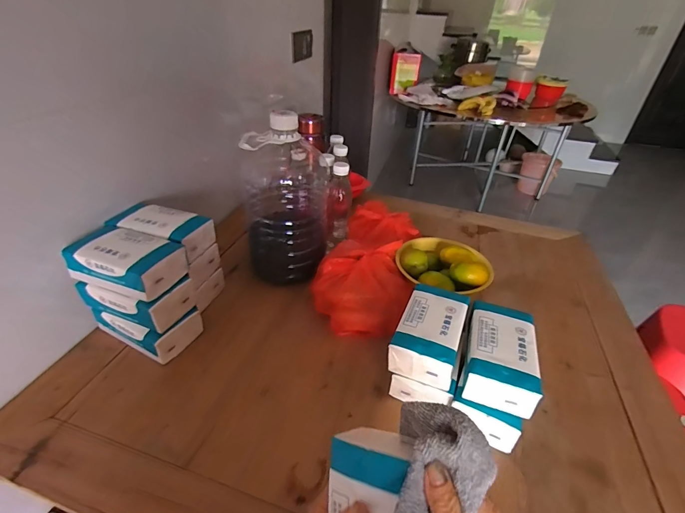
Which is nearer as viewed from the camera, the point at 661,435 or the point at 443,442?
the point at 443,442

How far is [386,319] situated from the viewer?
0.64m

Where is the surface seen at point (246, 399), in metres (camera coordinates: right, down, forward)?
(-0.145, 0.216, 0.541)

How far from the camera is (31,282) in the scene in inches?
21.40

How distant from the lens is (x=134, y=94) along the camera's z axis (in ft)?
2.24

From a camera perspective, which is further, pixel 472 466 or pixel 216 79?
pixel 216 79

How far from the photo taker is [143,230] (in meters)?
0.60

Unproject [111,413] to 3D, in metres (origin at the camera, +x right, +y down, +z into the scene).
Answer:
(-0.338, 0.230, 0.524)

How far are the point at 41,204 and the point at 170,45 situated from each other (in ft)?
1.47

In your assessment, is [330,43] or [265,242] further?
[330,43]

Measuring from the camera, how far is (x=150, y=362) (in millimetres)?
587

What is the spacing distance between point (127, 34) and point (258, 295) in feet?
1.77

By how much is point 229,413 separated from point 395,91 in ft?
8.78

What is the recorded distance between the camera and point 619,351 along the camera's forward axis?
25.55 inches

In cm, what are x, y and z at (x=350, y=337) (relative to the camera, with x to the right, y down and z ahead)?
(1.5, 14.6, 64.3)

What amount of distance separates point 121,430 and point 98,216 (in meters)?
0.40

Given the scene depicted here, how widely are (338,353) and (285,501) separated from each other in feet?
0.75

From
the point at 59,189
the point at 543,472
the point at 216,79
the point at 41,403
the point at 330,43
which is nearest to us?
the point at 543,472

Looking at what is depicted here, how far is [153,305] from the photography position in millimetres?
537

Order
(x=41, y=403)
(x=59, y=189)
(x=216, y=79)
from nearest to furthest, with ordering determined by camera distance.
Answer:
(x=41, y=403), (x=59, y=189), (x=216, y=79)

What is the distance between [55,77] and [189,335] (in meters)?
0.43

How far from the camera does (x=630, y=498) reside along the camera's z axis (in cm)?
45.8

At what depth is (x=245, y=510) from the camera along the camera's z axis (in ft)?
1.41
